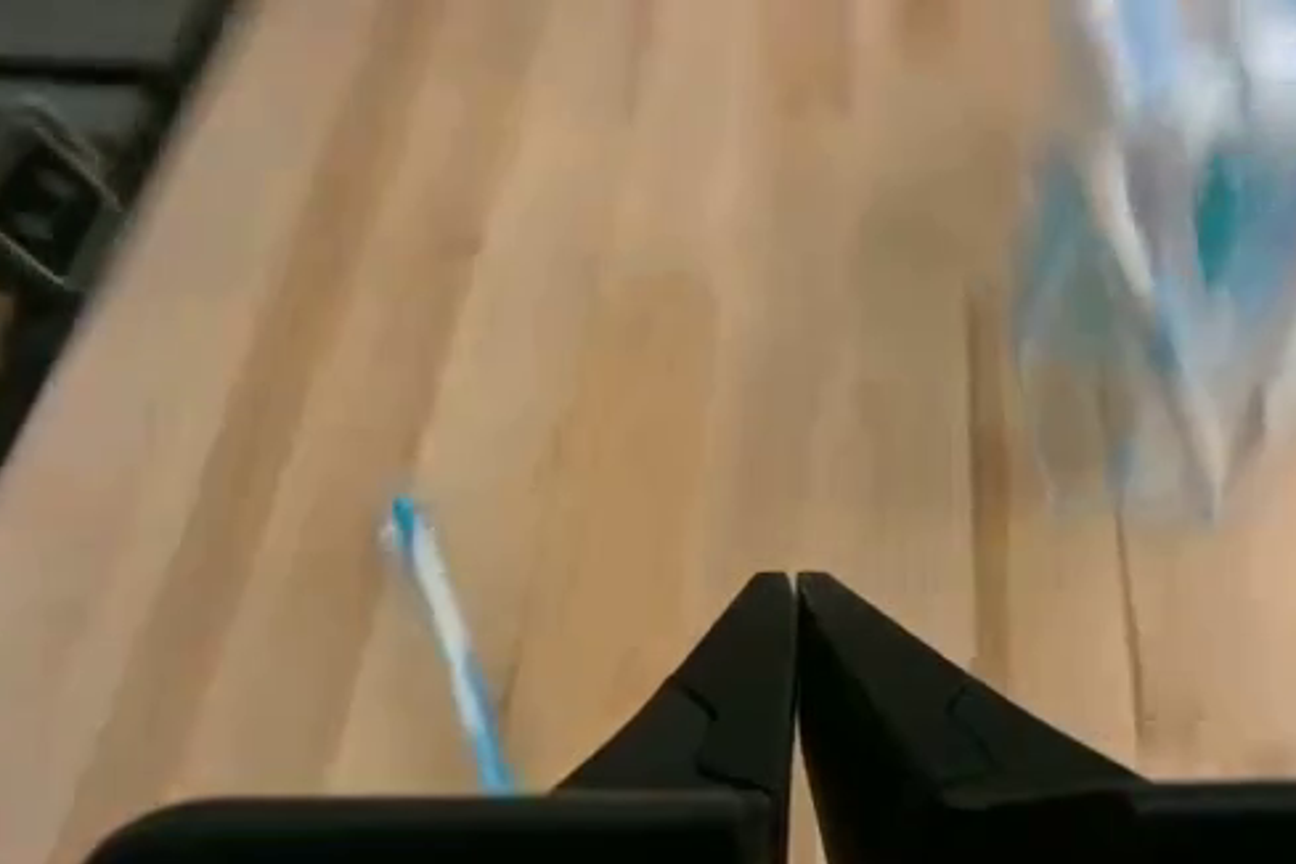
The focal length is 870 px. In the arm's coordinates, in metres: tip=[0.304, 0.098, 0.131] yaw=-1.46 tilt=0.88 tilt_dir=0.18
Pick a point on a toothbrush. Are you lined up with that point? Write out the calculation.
Toothbrush: at (409, 534)
Where the gripper would land if it went straight down: (809, 797)
Gap right in the image ≈ -0.118 m
Gap up in the image ≈ 0.076 m
Image right, in the arm's axes = (cos(yaw), sin(yaw)) = (cos(-1.46), sin(-1.46)) = (0.111, -0.994)
Image up, in the arm's axes = (-sin(yaw), cos(yaw)) = (0.994, 0.111)
Move = gap right × image right + gap up × image up = -0.118 × (0.111, -0.994) + 0.076 × (0.994, 0.111) = (0.062, 0.126) m
Target = tip + move = (0.304, 0.098) + (0.062, 0.126) = (0.366, 0.224) m
Distance to move = √(0.062² + 0.126²) = 0.140 m
Lined up (within 0.02 m)? 0.140 ≥ 0.02, so no
